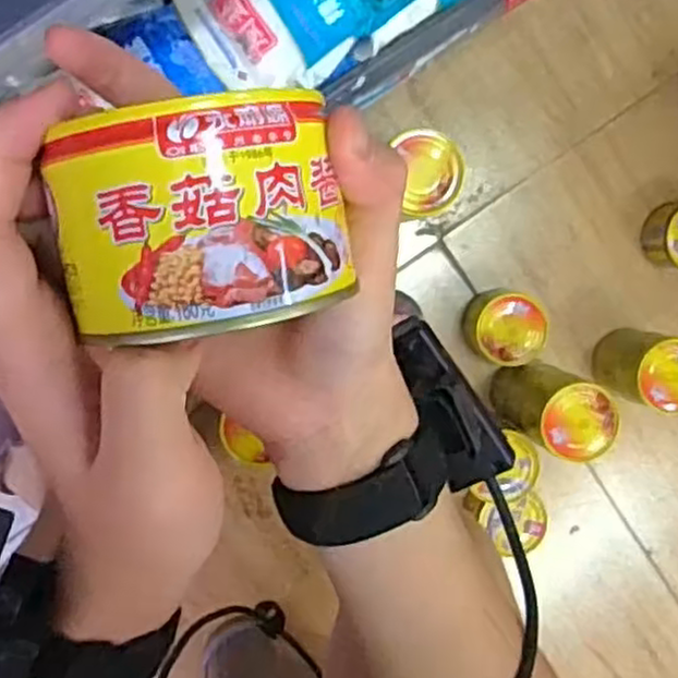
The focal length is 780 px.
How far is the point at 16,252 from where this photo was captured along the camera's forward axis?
0.582ft

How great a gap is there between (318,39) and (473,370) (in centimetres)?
38.9

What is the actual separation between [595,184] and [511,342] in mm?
195

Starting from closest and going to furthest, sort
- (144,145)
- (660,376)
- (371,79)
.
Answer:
(144,145) → (371,79) → (660,376)

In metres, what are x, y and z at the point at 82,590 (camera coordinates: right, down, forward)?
(-0.073, 0.072, 0.221)

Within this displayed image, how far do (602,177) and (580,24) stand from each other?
15.4 cm

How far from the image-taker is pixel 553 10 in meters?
0.783

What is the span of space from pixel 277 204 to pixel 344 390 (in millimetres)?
89

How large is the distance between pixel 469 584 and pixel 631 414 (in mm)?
616

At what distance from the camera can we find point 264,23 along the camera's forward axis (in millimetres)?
533

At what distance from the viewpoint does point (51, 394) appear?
0.586ft

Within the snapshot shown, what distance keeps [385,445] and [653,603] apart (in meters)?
0.730

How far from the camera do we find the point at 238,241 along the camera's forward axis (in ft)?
0.552

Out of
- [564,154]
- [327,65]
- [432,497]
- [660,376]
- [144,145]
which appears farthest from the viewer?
[564,154]

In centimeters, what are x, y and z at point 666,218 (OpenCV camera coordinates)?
(33.1, -12.2, 79.1)

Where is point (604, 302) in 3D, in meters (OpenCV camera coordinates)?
(0.281, -0.039, 0.827)

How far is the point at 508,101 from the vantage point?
0.789 metres

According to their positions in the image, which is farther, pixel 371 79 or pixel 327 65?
pixel 371 79

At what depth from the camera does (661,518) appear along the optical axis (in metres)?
0.855

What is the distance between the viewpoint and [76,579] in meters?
0.221

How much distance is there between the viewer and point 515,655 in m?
0.299

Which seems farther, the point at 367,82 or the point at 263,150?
the point at 367,82
